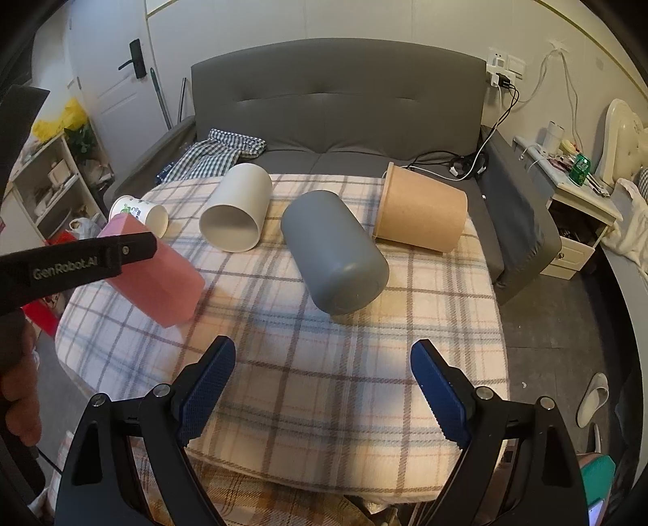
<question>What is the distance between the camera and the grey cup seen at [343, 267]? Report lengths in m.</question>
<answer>0.183 metres.</answer>
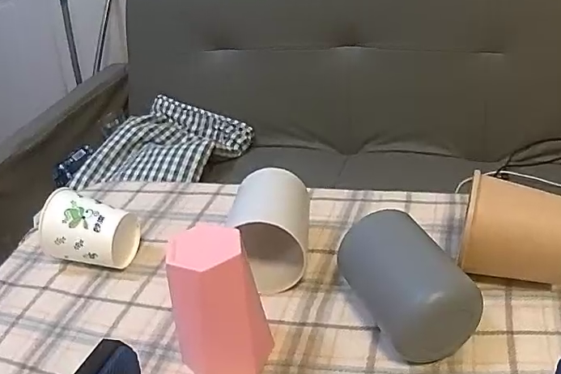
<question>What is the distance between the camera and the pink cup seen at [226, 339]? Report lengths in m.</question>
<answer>0.304 metres.</answer>
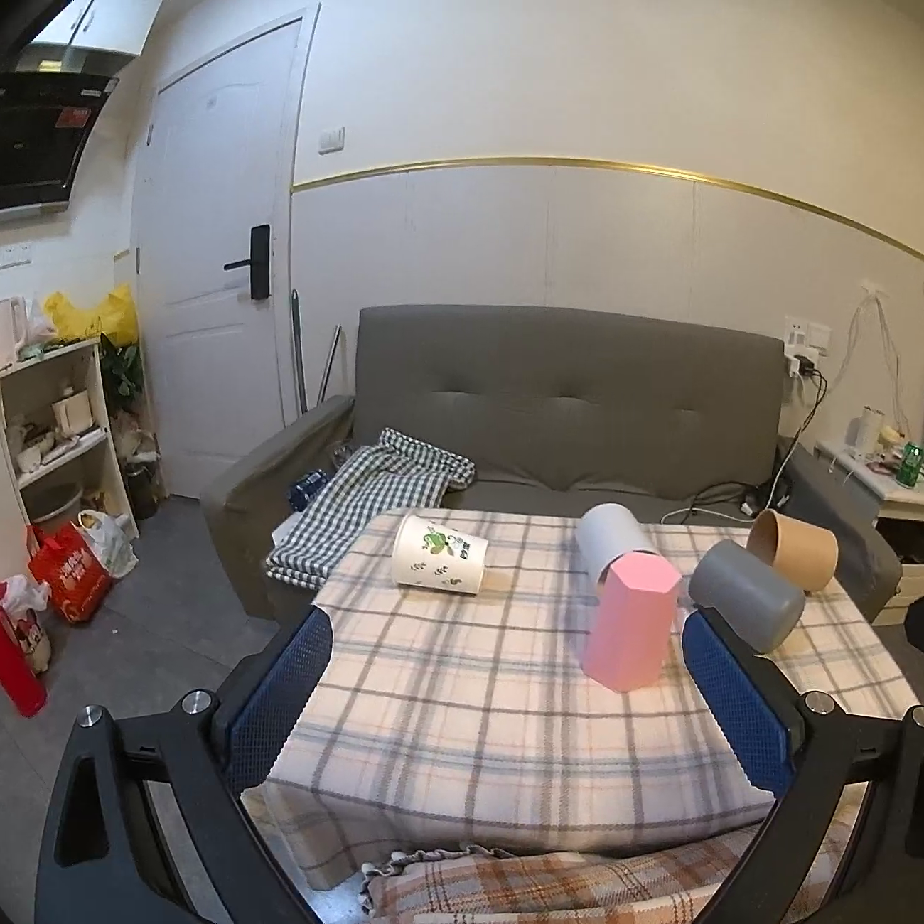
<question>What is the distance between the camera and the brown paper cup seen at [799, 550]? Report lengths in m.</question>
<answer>0.378 metres.</answer>
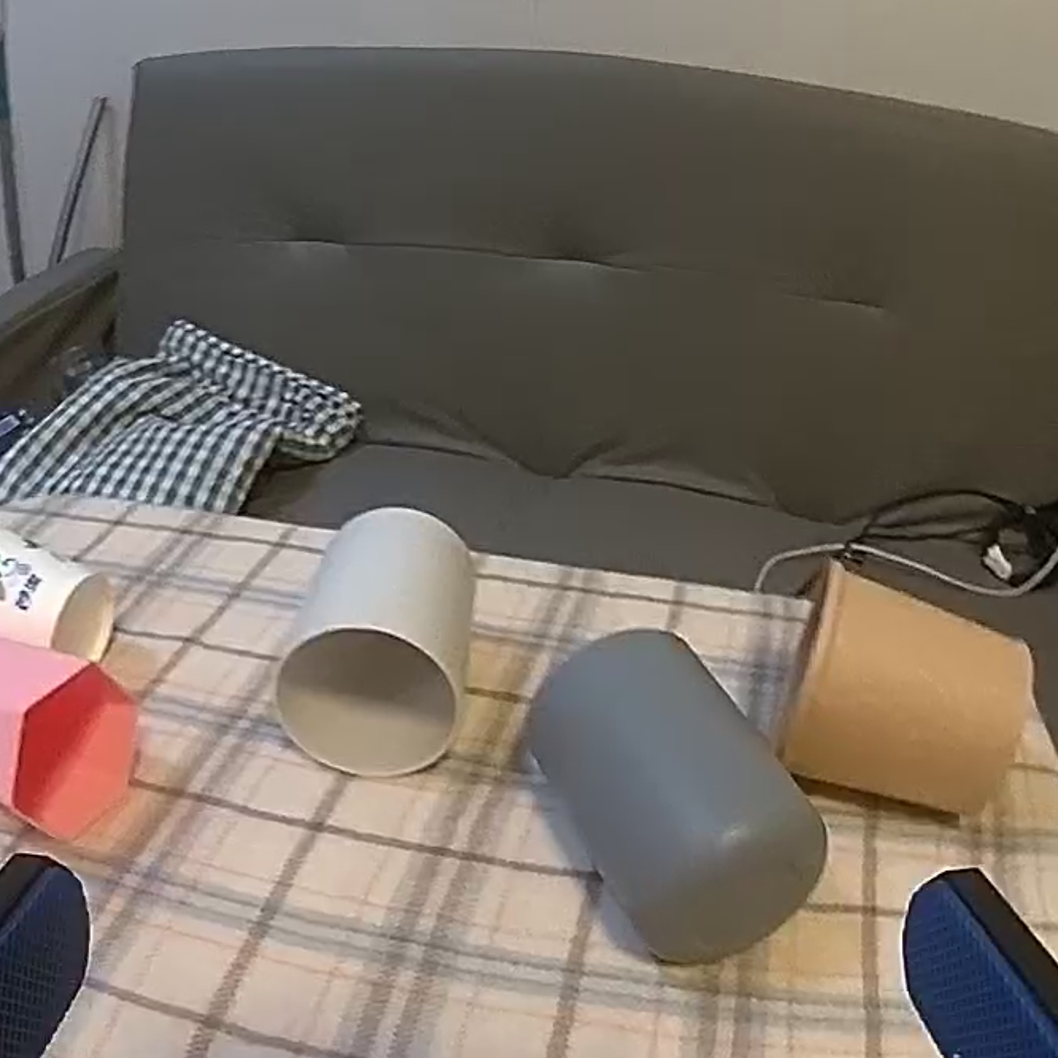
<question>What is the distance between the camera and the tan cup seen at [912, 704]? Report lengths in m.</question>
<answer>0.331 metres.</answer>
